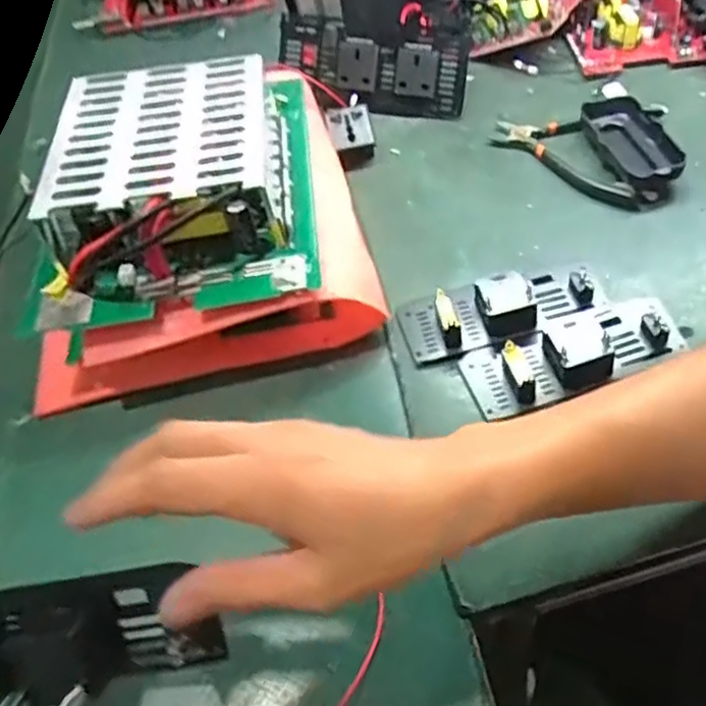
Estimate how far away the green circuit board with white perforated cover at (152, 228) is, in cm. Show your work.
Endpoints: (144, 67), (144, 353)
True size ≈ 19.9 cm
Size in the image = 353 − 67 = 286 px
Focal length ≈ 680 px
Depth = focal length × true size / size in the image = 680 × 19.9 / 286 = 47.3 cm
